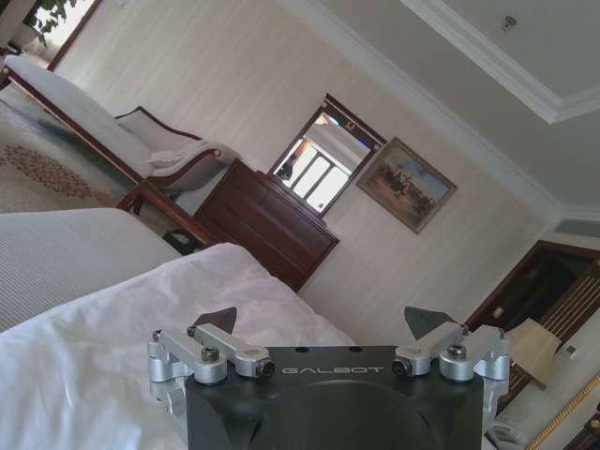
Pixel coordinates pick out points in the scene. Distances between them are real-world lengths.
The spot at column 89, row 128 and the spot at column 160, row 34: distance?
135 centimetres
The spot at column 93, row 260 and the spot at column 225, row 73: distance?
298 centimetres
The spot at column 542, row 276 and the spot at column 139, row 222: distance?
358 centimetres
